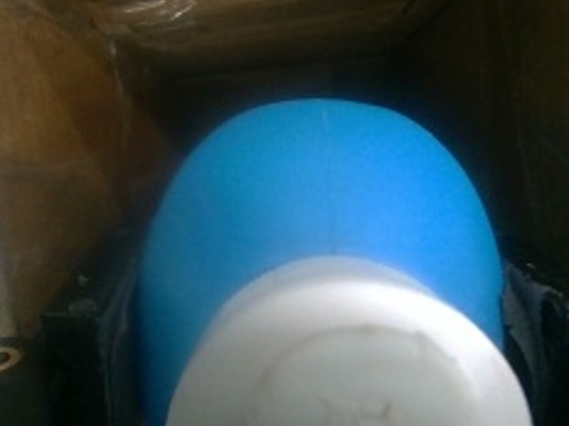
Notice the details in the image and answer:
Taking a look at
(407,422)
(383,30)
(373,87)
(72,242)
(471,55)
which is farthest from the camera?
(373,87)

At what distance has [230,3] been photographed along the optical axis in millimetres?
140

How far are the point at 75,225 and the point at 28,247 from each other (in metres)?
0.015

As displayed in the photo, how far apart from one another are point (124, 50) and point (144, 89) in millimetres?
19

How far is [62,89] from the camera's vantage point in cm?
10.9

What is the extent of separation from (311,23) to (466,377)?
126 mm

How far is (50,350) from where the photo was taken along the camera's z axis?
0.231ft

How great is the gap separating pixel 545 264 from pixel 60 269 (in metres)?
0.073

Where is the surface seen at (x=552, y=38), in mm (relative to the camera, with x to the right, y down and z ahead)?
(47, -31, 97)

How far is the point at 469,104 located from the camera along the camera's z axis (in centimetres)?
11.9

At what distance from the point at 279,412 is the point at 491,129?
7.0 cm

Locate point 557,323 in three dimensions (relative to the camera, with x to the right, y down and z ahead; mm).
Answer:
(35, 14, 71)

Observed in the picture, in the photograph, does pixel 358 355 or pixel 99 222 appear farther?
pixel 99 222

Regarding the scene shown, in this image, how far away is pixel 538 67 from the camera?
103 millimetres

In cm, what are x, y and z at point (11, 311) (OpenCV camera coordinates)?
(-3.6, 1.3, 6.8)

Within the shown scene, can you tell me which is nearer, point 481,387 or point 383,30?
point 481,387

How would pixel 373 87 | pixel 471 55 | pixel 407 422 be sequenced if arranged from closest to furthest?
pixel 407 422 < pixel 471 55 < pixel 373 87

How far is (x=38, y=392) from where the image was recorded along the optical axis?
2.49 inches

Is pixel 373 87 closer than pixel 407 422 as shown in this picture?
No

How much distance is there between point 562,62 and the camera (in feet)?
0.310

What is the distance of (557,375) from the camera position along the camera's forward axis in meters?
0.074

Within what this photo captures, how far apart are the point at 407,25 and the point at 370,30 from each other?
0.011 metres

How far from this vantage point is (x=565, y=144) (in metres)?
0.096
